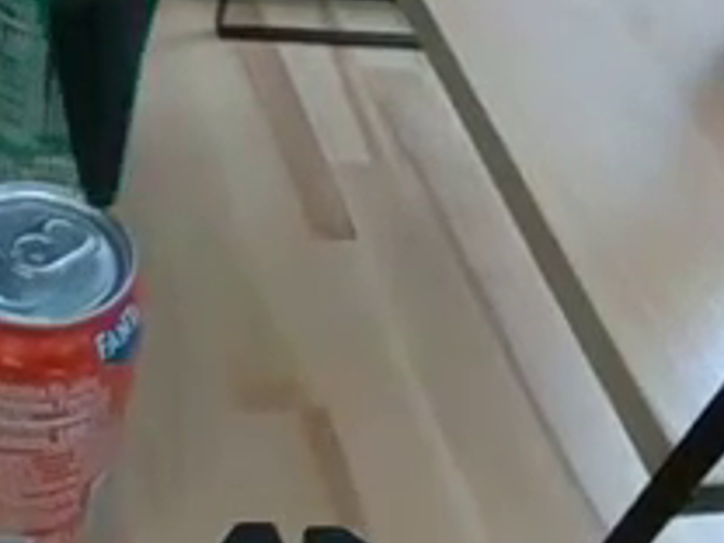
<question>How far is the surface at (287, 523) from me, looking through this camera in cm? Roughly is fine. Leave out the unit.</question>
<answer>40</answer>
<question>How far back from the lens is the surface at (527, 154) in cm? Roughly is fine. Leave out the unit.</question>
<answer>35</answer>
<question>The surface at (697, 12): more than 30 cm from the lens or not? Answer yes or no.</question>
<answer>Yes</answer>
